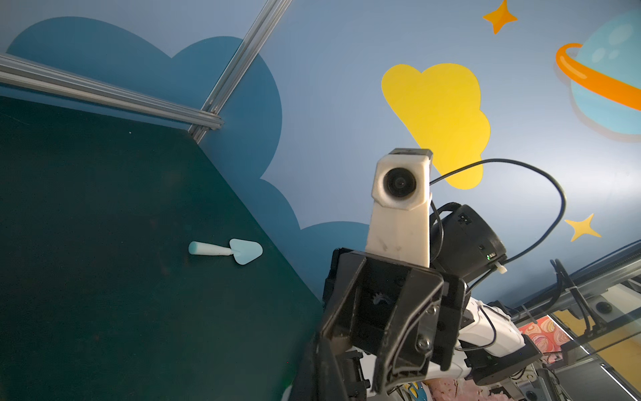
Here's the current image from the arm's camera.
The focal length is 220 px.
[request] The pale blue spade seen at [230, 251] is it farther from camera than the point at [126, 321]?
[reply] Yes.
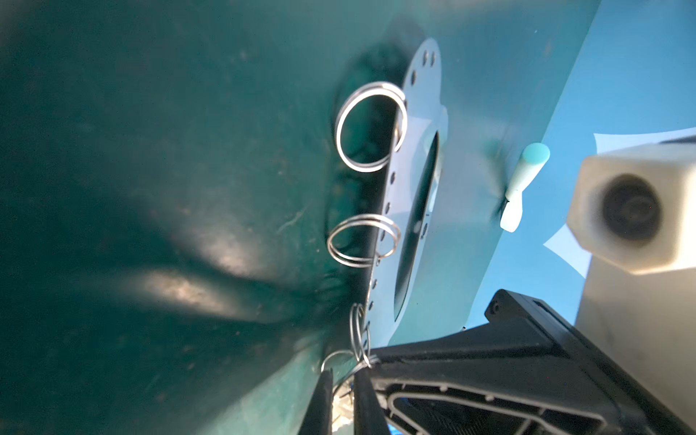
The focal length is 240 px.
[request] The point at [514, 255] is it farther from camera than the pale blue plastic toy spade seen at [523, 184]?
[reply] Yes.
